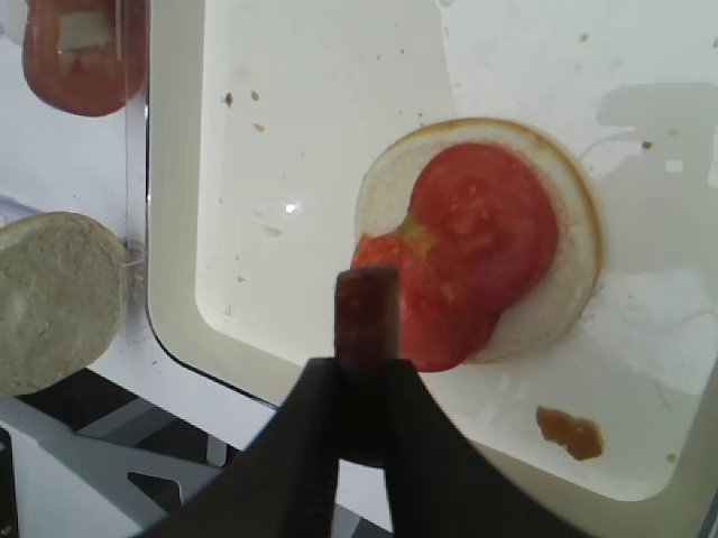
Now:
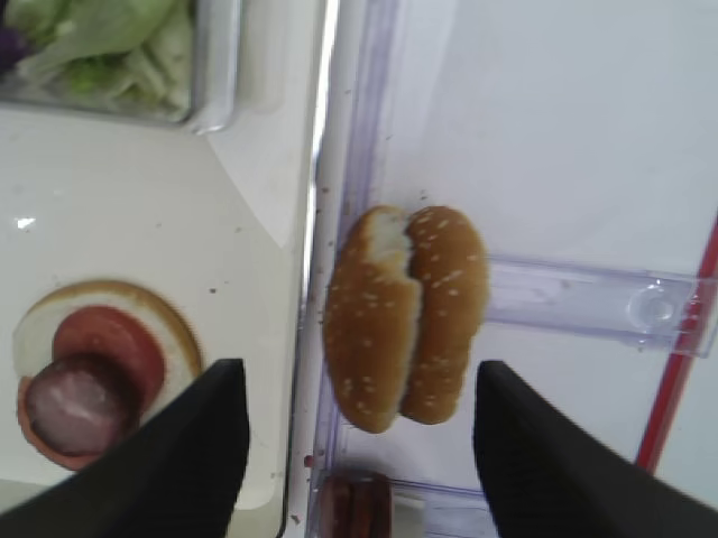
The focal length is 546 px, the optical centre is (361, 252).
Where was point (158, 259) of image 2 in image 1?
[574, 89]
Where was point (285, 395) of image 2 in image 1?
out of view
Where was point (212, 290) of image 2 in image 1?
[646, 145]
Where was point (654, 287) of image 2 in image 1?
out of view
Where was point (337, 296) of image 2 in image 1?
out of view
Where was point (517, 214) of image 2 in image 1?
out of view
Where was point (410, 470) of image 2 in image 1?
out of view
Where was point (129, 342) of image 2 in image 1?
[521, 194]
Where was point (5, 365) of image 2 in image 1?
[337, 227]
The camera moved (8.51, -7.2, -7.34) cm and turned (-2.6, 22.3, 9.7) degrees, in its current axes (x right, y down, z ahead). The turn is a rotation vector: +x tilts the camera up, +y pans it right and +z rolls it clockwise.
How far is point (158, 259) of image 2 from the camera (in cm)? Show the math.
Match in image 1: (574, 89)
Lens distortion: small
Corrected for the turn = (574, 89) rotated by (2.6, -22.3, -9.7) degrees = (323, 58)
Parallax in y = 58 - 259 = -201 px
Pixels from centre = 58 - 252 = -194 px
Depth = (focal length × move down - pixels from centre × move ahead) / parallax = (546 × (-7.2) - (-194) × (-7.34)) / (-201) = (-3931.2 - 1423.96) / (-201) = -5355.16 / (-201) = 26.6 cm
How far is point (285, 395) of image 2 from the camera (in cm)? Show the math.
Match in image 1: out of view, so can't triangulate
Depth ≈ 28.8 cm
